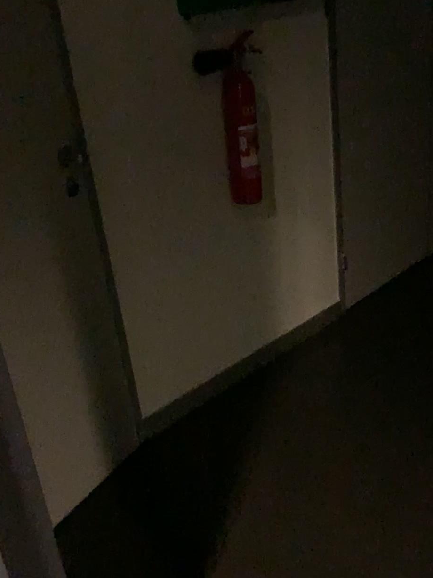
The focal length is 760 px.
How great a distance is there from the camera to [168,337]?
2556mm

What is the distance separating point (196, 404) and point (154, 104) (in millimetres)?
1055

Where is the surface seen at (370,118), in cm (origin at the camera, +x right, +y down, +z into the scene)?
(62, -69, 309)

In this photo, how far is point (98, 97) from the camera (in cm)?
214

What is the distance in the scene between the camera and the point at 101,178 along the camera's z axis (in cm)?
221

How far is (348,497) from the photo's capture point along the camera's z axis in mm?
2191

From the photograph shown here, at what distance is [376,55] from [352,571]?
2.01 meters

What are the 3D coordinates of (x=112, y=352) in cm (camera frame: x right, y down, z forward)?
(-33, 20, 237)

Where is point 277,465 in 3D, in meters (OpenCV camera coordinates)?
(0.20, 0.56, 2.37)

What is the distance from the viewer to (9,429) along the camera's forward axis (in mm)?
1076

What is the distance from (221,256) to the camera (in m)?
2.67

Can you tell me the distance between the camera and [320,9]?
2694 millimetres

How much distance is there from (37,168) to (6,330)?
16.9 inches

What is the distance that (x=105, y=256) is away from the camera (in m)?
2.28

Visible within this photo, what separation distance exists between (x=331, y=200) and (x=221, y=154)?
66 centimetres

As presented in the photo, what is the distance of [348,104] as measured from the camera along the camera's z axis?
2.97m

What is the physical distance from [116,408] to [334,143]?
1348mm
